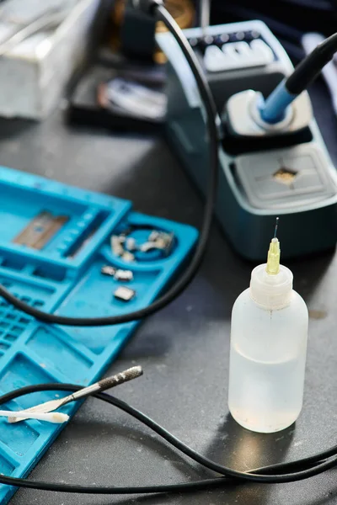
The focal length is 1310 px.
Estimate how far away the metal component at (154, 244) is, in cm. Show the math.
Opposite edges: (140, 245), (173, 245)
True size ≈ 2.0 cm
Size in pixels = 173 − 140 = 33 px
Depth = focal length × true size ÷ size in pixels = 1310 × 2.0 ÷ 33 = 79.4 cm
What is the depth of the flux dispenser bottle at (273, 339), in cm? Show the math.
Opposite edges: (276, 221), (267, 433)
True size ≈ 10.4 cm
Size in pixels = √((276 − 267)² + (433 − 221)²) = 212 px
Depth = focal length × true size ÷ size in pixels = 1310 × 10.4 ÷ 212 = 64.3 cm
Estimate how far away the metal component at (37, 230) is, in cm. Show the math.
Opposite edges: (12, 241), (68, 217)
True size ≈ 3.7 cm
Size in pixels = √((68 − 12)² + (241 − 217)²) = 61 px
Depth = focal length × true size ÷ size in pixels = 1310 × 3.7 ÷ 61 = 79.5 cm
